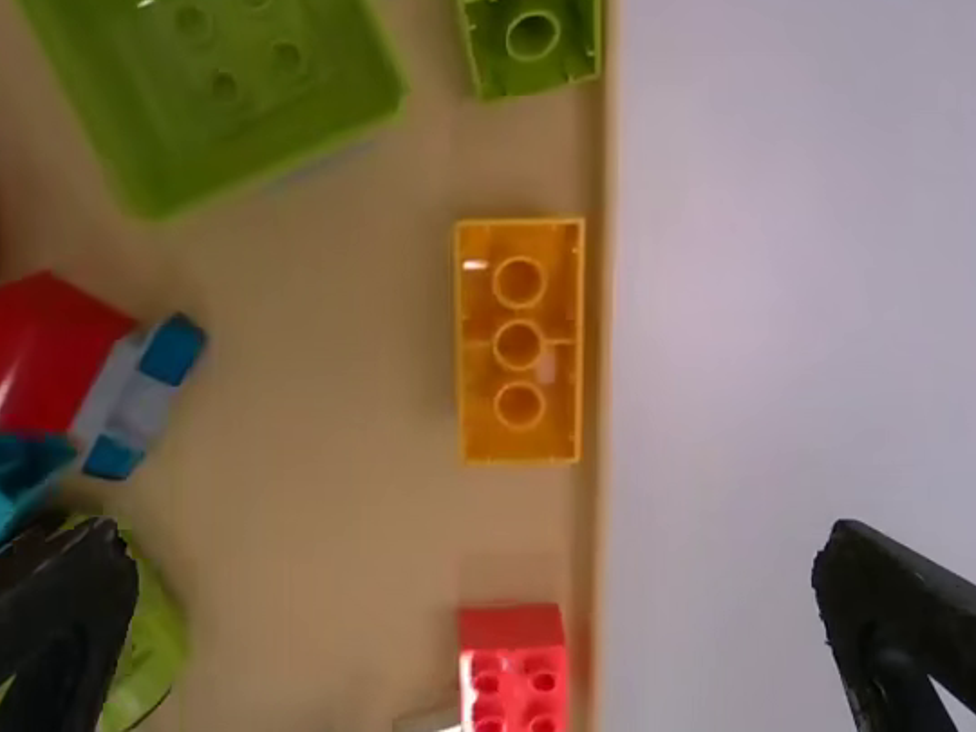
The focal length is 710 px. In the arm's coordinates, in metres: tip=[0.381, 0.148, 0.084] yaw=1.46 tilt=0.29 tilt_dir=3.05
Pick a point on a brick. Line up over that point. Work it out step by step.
Brick: at (521, 342)
Going straight down, the gripper lands at: (470, 385)
Error right in the picture ≈ 0.013 m
Error up in the picture ≈ 0.011 m
Picture right, in the arm's axes = (cos(yaw), sin(yaw)) = (cos(1.46), sin(1.46)) = (0.111, 0.994)
Picture up, in the arm's axes = (-sin(yaw), cos(yaw)) = (-0.994, 0.111)
Move = error right * picture right + error up * picture up = 0.013 * (0.111, 0.994) + 0.011 * (-0.994, 0.111) = (-0.009, 0.014) m
Goal = tip + move = (0.381, 0.148) + (-0.009, 0.014) = (0.372, 0.162) m
Distance to move = sqrt((-0.009)^2 + 0.014^2) = 0.017 m
Already lined up (within 0.02 m)? 0.017 < 0.02, so yes
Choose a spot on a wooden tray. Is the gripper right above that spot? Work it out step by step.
Wooden tray: at (324, 443)
Going straight down, the gripper lands at: (470, 385)
Error right in the picture ≈ -0.043 m
Error up in the picture ≈ -0.024 m
Picture right, in the arm's axes = (cos(yaw), sin(yaw)) = (cos(1.46), sin(1.46)) = (0.111, 0.994)
Picture up, in the arm's axes = (-sin(yaw), cos(yaw)) = (-0.994, 0.111)
Move = error right * picture right + error up * picture up = -0.043 * (0.111, 0.994) + (-0.024) * (-0.994, 0.111) = (0.019, -0.045) m
Goal = tip + move = (0.381, 0.148) + (0.019, -0.045) = (0.400, 0.103) m
Distance to move = sqrt(0.019^2 + (-0.045)^2) = 0.049 m
Lined up (within 0.02 m)? 0.049 >= 0.02, so no
